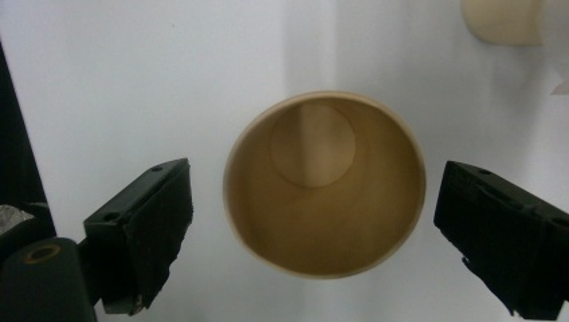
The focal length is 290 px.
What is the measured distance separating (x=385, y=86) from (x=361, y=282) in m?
0.14

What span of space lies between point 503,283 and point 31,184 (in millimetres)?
298

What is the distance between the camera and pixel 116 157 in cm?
19.3

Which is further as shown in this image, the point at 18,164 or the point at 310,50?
the point at 18,164

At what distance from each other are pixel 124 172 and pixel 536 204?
21.0 centimetres

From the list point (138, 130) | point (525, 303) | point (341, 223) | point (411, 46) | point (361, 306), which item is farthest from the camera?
point (361, 306)

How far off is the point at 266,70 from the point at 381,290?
17.0cm

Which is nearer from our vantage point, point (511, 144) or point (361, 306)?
point (511, 144)

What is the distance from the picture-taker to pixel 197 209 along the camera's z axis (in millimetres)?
200

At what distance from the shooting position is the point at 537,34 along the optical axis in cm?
12.0

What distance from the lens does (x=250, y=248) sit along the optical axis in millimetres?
110

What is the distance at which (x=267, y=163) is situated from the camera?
176mm

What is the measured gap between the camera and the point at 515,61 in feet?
0.53

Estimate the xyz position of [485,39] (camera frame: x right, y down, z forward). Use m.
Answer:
(0.110, -0.066, 0.158)

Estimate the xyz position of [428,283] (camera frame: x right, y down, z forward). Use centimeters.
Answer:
(10.1, 8.6, 20.3)

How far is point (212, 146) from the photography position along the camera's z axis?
7.35 inches

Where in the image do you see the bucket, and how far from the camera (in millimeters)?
[503, 20], 134 millimeters

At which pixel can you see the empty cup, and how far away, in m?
[325, 181], 0.185 m

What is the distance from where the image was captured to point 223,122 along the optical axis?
0.597 feet
